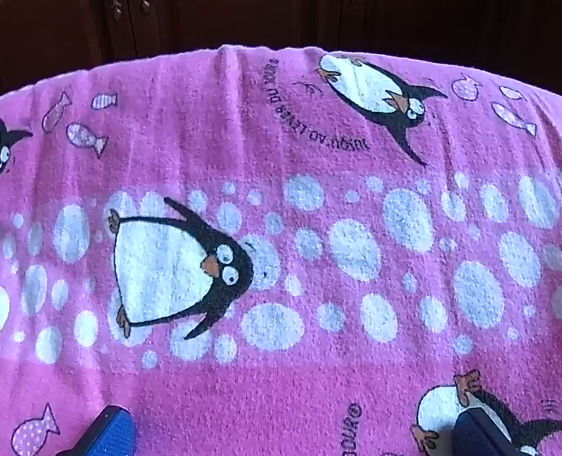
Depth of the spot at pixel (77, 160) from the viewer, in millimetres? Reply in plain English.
Approximately 148 mm.
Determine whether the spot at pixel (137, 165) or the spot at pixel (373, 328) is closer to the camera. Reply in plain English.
The spot at pixel (373, 328) is nearer the lens.
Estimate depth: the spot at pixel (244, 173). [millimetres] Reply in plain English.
143 mm, roughly.
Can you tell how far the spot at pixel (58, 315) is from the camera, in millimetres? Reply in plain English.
Looks like 123 mm.
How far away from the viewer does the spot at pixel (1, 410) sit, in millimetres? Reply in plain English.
It's roughly 96 mm from the lens.
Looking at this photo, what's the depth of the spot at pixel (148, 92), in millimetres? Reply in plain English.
152 mm from the camera.
